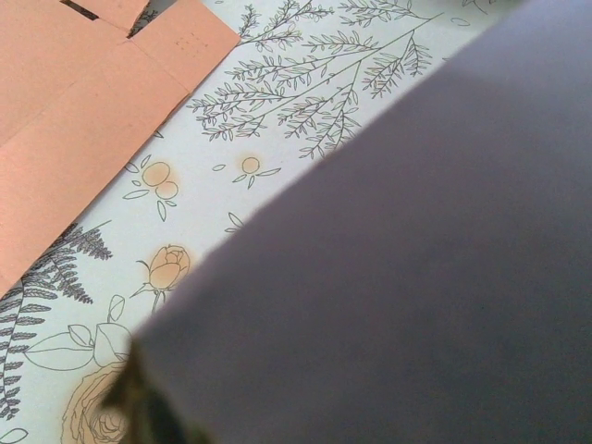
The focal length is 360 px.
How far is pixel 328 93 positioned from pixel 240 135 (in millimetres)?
51

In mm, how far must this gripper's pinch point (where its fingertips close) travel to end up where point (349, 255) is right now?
71

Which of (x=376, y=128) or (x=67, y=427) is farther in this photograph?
(x=376, y=128)

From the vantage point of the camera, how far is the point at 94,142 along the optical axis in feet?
0.512

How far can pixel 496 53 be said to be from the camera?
19.9 cm

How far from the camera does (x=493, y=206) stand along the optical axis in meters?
0.167

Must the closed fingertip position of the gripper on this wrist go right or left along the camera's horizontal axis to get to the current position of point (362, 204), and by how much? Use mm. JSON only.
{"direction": "right", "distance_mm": 27}

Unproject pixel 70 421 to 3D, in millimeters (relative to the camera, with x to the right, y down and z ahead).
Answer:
(-83, 72, 130)

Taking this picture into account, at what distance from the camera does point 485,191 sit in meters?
0.170

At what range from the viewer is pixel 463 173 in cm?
17.3

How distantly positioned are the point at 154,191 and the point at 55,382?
83 mm

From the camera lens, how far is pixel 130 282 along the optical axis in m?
0.147

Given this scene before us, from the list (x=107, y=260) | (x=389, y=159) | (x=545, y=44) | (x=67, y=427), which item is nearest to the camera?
(x=67, y=427)

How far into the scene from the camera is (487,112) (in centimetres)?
18.6

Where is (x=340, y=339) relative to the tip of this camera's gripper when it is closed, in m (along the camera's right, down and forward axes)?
(0.015, 0.014, 0.054)

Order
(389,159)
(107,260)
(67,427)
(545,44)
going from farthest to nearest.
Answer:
(545,44) → (389,159) → (107,260) → (67,427)

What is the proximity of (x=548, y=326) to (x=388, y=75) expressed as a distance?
0.462 ft

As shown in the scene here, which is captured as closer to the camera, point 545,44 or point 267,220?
point 267,220

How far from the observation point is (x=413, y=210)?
0.167m

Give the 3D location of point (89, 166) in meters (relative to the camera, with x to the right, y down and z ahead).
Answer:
(-0.090, -0.024, 0.154)

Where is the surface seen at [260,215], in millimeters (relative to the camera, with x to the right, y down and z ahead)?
(-17, -3, 161)

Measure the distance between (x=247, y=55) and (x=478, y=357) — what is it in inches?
7.11

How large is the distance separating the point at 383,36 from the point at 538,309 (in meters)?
0.158

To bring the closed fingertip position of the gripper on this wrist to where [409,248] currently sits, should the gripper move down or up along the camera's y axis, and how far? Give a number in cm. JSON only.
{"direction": "up", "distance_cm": 2.3}

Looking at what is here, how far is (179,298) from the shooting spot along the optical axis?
0.485ft

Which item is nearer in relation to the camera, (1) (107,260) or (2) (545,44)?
(1) (107,260)

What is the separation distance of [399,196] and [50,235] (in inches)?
5.95
